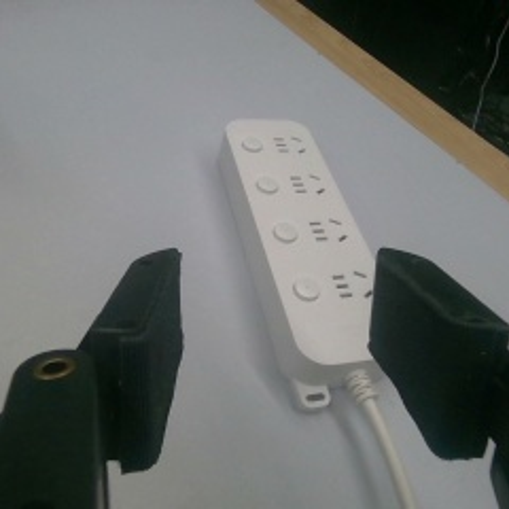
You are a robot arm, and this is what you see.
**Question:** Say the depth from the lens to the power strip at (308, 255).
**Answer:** It's about 0.271 m away.

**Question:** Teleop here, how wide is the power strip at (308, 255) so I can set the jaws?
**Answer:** 0.072 m wide.

